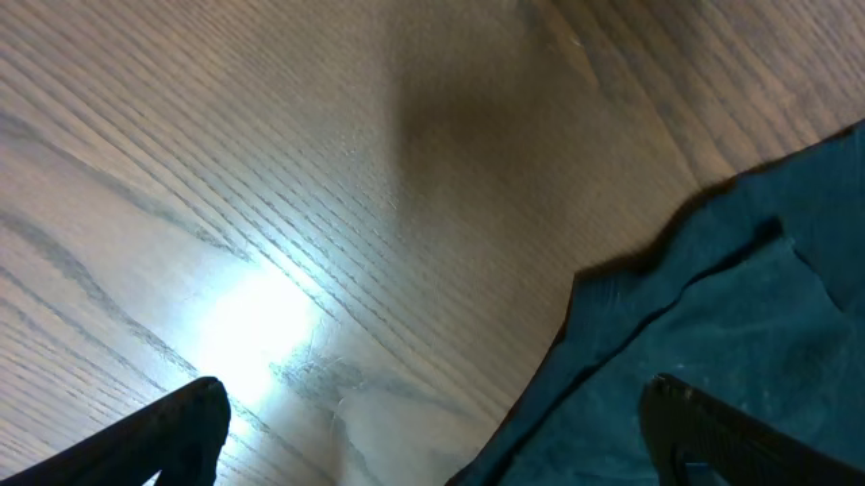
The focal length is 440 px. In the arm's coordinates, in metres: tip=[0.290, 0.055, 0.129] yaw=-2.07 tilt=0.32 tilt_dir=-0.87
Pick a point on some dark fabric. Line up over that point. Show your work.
Dark fabric: pixel (739, 317)
Going straight down, the gripper lands at: (403, 264)
Gap right in the image ≈ 0.197 m
Gap up in the image ≈ -0.034 m
Image right, in the arm's axes = (cos(yaw), sin(yaw)) = (cos(-2.07), sin(-2.07)) = (-0.479, -0.878)
Image up, in the arm's axes = (-sin(yaw), cos(yaw)) = (0.878, -0.479)
Move = gap right × image right + gap up × image up = 0.197 × (-0.479, -0.878) + (-0.034) × (0.878, -0.479) = (-0.124, -0.157) m
New position = tip + move = (0.290, 0.055) + (-0.124, -0.157) = (0.166, -0.102) m
Length of the move = √((-0.124)² + (-0.157)²) = 0.200 m
Lined up already (within 0.02 m)? 0.200 ≥ 0.02, so no
